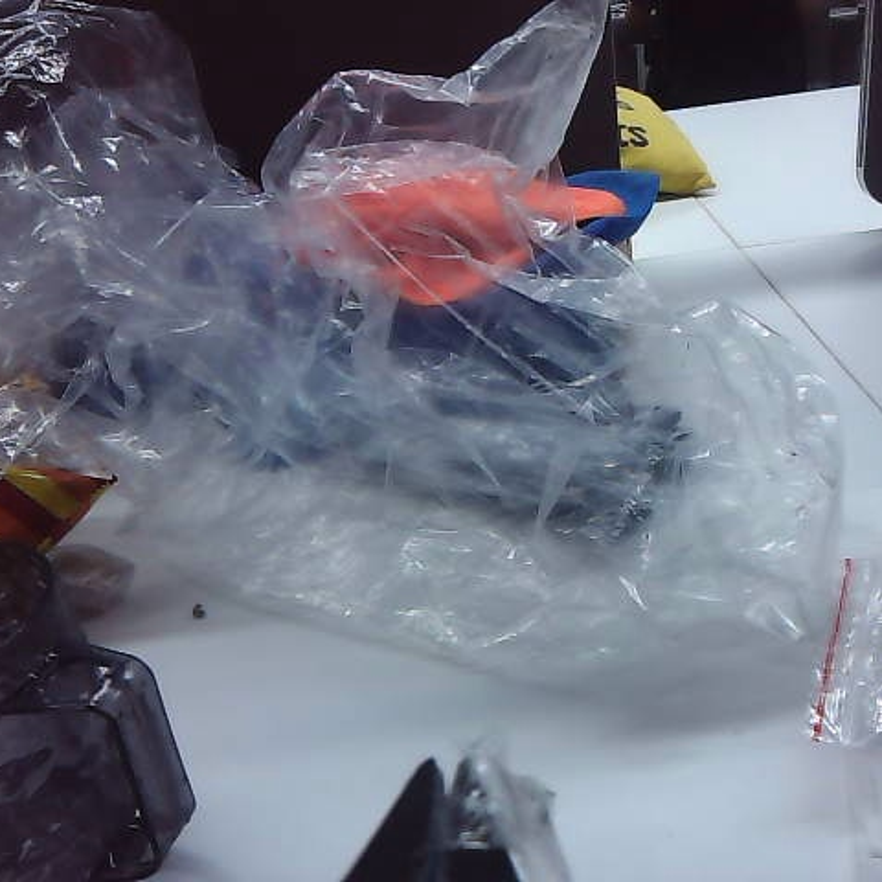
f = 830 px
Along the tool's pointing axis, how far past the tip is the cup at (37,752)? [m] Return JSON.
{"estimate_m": 0.08}

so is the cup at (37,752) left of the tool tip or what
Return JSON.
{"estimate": true}

